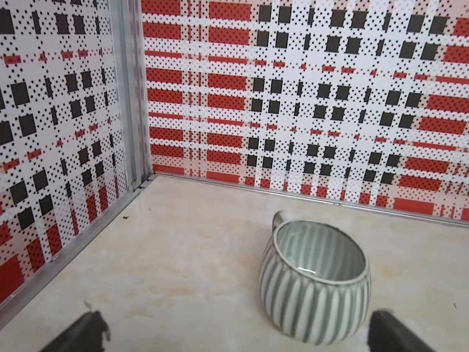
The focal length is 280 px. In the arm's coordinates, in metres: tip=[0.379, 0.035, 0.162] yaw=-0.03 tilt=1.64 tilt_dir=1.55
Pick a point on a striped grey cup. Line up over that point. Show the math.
Striped grey cup: pixel (313, 293)
Going straight down, the gripper lands: below the picture
Gap right in the picture ≈ 0.069 m
Gap up in the picture ≈ 0.101 m
Picture right, in the arm's axes = (cos(yaw), sin(yaw)) = (cos(-0.03), sin(-0.03)) = (1.000, -0.030)
Picture up, in the arm's axes = (-sin(yaw), cos(yaw)) = (0.030, 1.000)
Move = gap right * picture right + gap up * picture up = 0.069 * (1.000, -0.030) + 0.101 * (0.030, 1.000) = (0.072, 0.099) m
Goal = tip + move = (0.379, 0.035) + (0.072, 0.099) = (0.451, 0.134) m
Distance to move = sqrt(0.072^2 + 0.099^2) = 0.122 m
Lined up to begin with (within 0.02 m)? 0.122 >= 0.02, so no
